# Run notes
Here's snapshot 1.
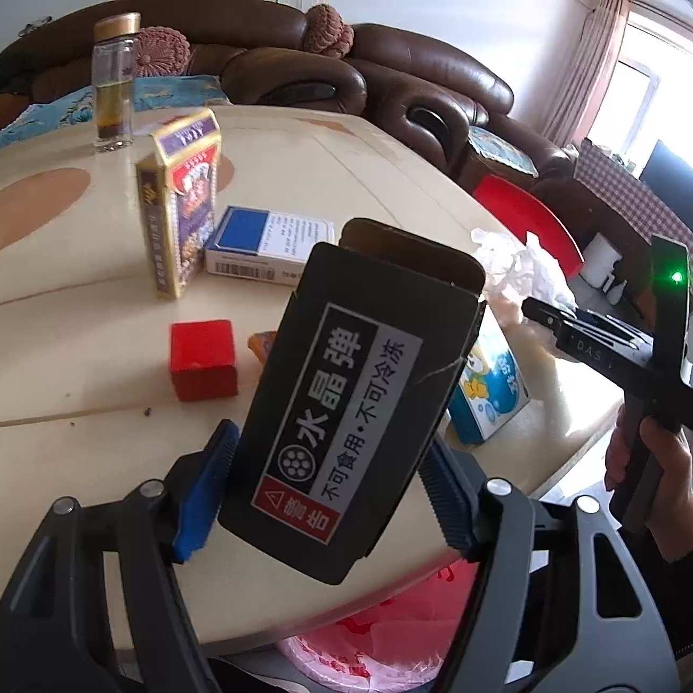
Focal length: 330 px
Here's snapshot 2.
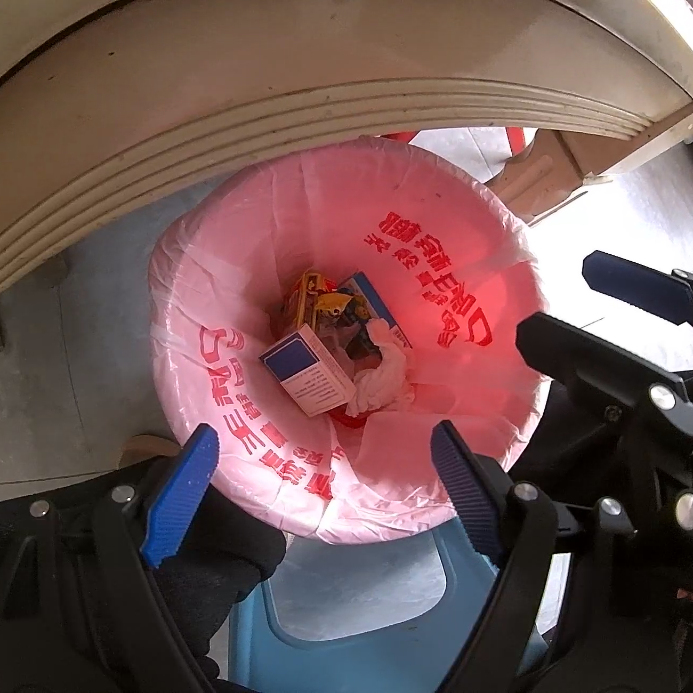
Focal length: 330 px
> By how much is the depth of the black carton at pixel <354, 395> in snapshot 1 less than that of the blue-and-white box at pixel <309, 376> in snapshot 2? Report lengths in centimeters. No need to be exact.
24 cm.
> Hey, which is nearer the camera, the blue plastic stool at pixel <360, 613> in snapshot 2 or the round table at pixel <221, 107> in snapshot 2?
The round table.
